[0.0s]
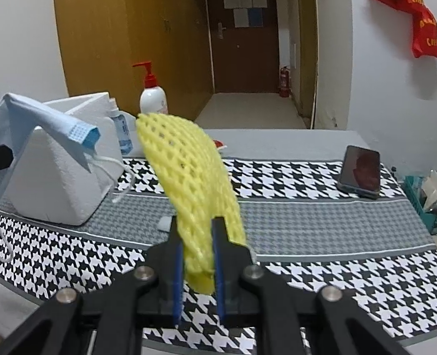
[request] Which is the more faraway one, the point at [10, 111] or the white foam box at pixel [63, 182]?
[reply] The white foam box at pixel [63, 182].
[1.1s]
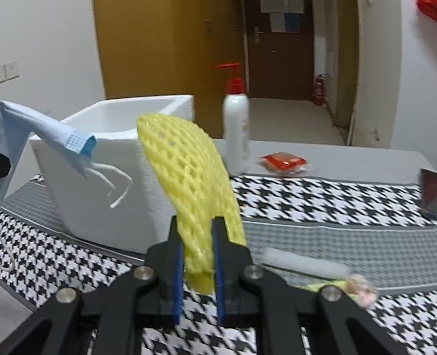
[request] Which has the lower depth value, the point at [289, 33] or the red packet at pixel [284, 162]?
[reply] The red packet at pixel [284, 162].
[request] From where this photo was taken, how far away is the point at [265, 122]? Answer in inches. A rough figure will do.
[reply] 116in.
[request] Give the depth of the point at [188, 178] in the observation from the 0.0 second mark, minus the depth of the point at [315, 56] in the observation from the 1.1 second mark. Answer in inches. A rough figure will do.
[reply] -125in.
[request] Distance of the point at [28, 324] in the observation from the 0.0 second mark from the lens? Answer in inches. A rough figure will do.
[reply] 2in.
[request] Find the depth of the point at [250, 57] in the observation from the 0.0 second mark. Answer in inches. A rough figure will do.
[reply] 141in.
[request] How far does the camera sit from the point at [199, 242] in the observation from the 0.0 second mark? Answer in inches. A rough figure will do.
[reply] 4in.
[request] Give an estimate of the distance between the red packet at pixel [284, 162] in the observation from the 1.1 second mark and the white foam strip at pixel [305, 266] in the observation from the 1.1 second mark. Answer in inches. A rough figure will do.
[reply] 9in.
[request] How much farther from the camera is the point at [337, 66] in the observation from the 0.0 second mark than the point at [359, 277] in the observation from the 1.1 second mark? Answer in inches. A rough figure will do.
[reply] 45in.
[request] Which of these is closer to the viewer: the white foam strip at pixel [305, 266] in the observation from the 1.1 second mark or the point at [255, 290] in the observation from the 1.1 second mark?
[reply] The point at [255, 290] in the observation from the 1.1 second mark.
